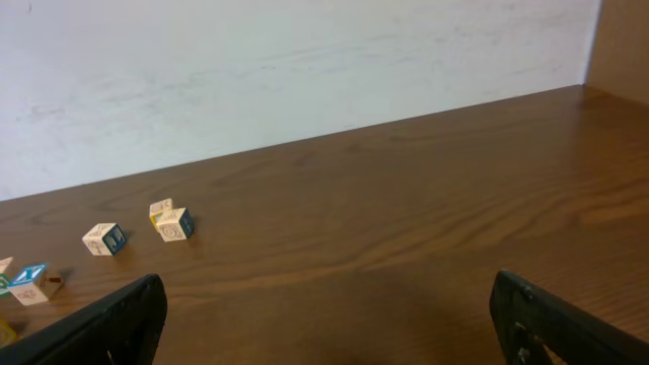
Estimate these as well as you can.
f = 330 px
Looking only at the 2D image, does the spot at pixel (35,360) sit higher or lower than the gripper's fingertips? The spot at pixel (35,360) is lower in the 2D image.
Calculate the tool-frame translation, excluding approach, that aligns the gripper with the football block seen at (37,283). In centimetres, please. Go 31 centimetres to the left and 17 centimetres down.
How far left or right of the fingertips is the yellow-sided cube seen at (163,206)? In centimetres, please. Around 21 centimetres to the left.
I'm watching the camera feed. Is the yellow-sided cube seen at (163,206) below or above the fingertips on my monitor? In the frame, the yellow-sided cube seen at (163,206) is above the fingertips.
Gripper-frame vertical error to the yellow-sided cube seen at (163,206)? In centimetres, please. Go 14 centimetres down.
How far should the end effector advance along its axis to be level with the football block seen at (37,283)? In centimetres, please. 20 centimetres more.
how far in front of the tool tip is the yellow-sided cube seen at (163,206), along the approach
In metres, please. 0.31 metres from the fingertips.
